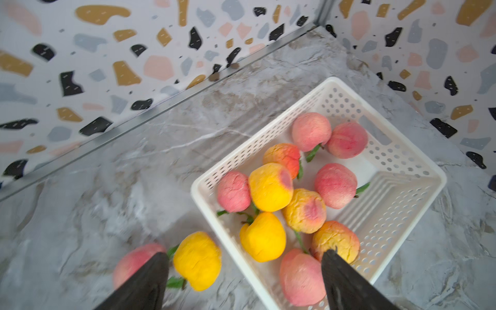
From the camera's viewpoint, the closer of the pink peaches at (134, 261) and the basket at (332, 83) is the pink peaches.
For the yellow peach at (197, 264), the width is 3 inches.
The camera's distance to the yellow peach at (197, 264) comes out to 9 inches.
